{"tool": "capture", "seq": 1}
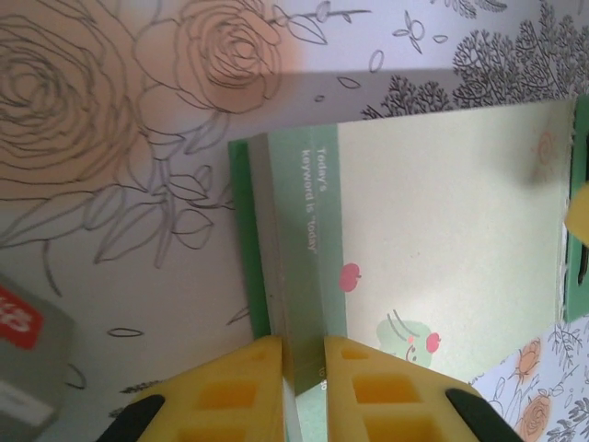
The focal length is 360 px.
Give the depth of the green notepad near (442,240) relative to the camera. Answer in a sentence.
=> The camera is 0.108 metres from the green notepad near (442,240).
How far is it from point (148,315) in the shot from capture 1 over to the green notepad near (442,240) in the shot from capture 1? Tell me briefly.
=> Looks like 0.084 metres.
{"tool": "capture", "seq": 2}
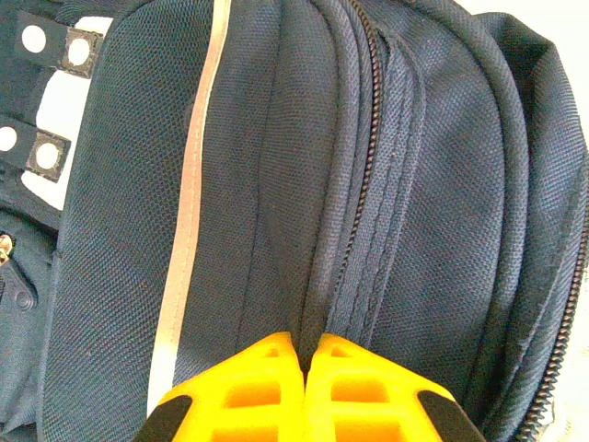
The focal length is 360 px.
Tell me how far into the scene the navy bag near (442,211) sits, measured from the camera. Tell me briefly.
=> 0.098 metres or so.
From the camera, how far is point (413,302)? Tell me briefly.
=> Roughly 0.099 metres.
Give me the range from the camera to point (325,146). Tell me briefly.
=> Somewhere near 0.088 metres.
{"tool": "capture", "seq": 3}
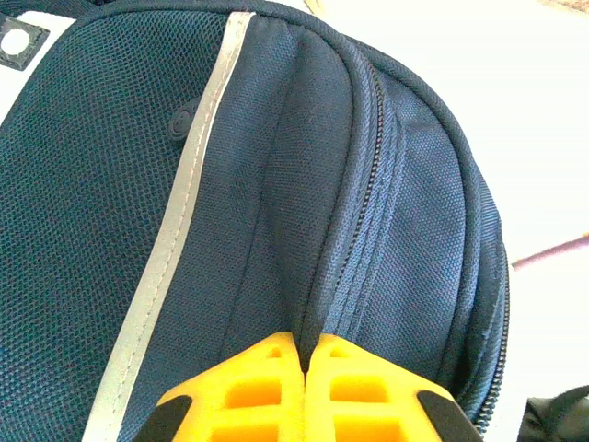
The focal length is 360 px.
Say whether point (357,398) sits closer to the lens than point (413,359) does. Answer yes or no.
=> yes
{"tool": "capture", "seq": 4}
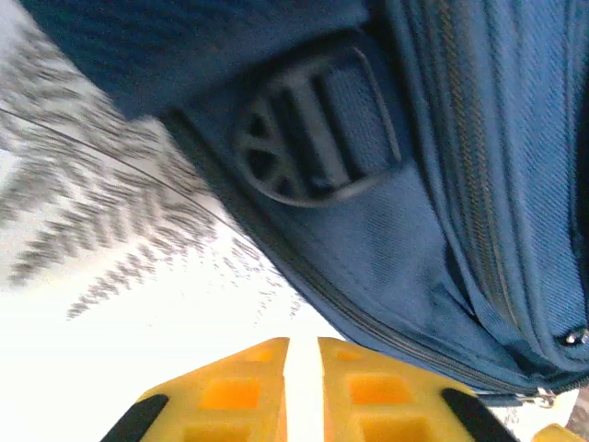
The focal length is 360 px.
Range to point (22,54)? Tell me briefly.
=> Somewhere near 0.087 metres.
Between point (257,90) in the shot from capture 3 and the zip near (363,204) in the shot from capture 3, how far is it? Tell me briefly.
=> Estimated: 0.050 metres.
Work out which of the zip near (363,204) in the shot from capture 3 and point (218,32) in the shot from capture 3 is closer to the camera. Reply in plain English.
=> The zip near (363,204) in the shot from capture 3, by the look of it.
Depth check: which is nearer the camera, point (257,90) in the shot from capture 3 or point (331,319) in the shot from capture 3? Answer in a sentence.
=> Pretty sure it's point (331,319) in the shot from capture 3.
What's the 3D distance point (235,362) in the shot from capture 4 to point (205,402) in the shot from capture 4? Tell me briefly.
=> 0.014 metres or so.
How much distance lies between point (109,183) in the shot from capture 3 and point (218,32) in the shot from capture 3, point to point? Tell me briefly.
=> Looks like 0.061 metres.
